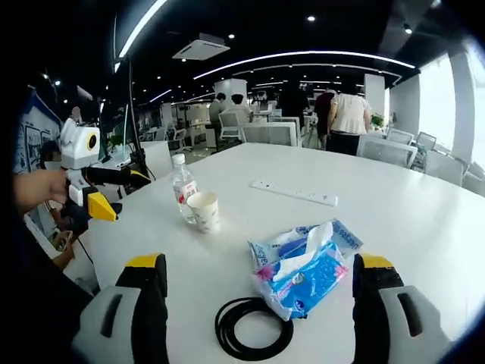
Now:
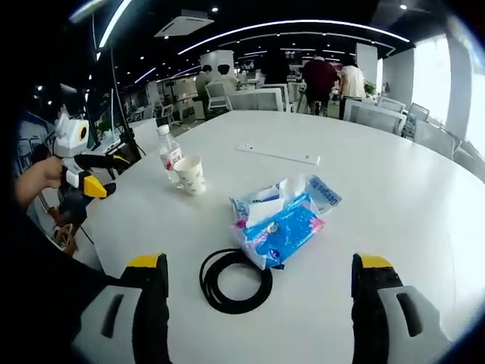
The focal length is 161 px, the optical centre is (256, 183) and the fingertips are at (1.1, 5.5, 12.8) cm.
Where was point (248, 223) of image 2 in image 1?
[276, 276]
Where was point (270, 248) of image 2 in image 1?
[295, 299]
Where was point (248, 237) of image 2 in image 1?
[274, 290]
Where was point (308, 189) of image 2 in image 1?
[334, 237]
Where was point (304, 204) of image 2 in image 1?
[330, 252]
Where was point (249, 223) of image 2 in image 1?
[277, 276]
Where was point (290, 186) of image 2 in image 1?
[318, 236]
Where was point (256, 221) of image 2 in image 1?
[283, 274]
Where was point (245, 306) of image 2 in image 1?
[263, 354]
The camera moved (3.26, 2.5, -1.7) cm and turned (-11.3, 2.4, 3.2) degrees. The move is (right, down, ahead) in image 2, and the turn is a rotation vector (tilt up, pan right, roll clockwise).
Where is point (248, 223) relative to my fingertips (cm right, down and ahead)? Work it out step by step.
Match in image 1: (276, 276)
Lens distortion: too large to triangulate
Depth by eye ≈ 20.7 cm
Right of the camera = (x - centre x) * depth / focal length = (248 - 256) * 20.7 / 161 = -1.0 cm
Down from the camera = (y - centre y) * depth / focal length = (223 - 183) * 20.7 / 161 = 5.1 cm
Offset = (right, down, depth) - fingertips = (-1.0, 5.1, 20.7) - (1.1, 5.5, 12.8) = (-2.1, -0.4, 7.9) cm
Would closing now pinch that exact spot? no
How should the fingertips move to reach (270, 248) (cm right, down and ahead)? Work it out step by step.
Match in image 1: (295, 299)
Lens distortion: too large to triangulate
Depth by eye ≈ 21.7 cm
Right of the camera ≈ 2.0 cm
Down from the camera ≈ 9.2 cm
Offset = (right, down, depth) - fingertips = (2.0, 9.2, 21.7) - (1.1, 5.5, 12.8) = (0.9, 3.7, 8.9) cm
Would closing now pinch that exact spot? no
